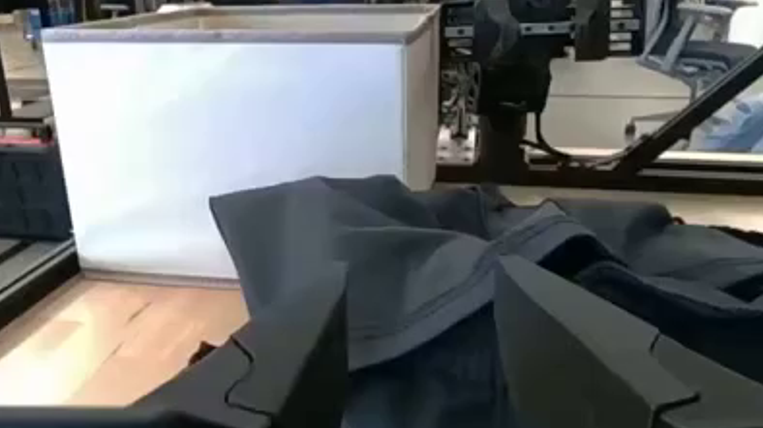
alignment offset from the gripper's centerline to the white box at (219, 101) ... left: 125 millimetres, then down: 55 millimetres
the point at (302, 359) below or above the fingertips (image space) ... below
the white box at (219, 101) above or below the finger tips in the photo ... above
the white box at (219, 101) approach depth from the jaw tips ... 373 millimetres
